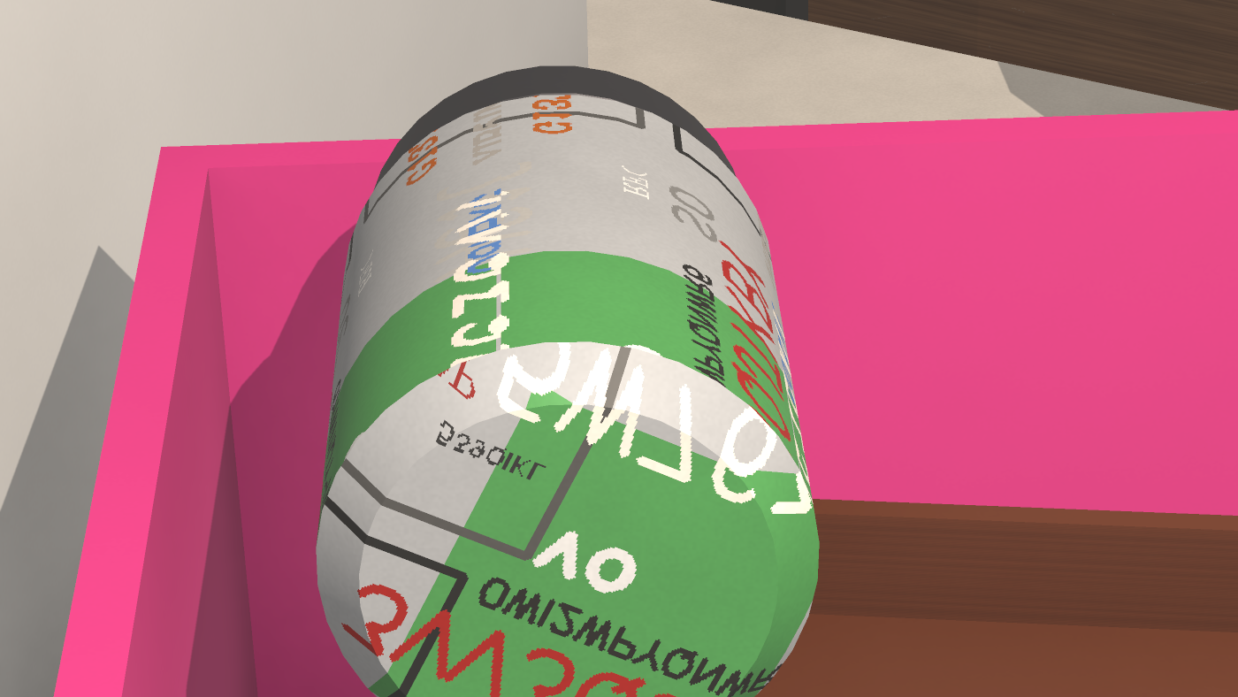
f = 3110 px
Judging by eye, the jar at pixel (562,409) is 40.2 centimeters from the camera.
Judging by eye, pixel (610,456) is 40.6 centimeters from the camera.
Judging by eye, pixel (645,403) is 40.3 centimeters from the camera.
Judging by eye, pixel (1228,186) is 53.6 centimeters from the camera.
Judging by eye, pixel (337,650) is 57.8 centimeters from the camera.
Judging by eye, pixel (501,501) is 40.8 centimeters from the camera.
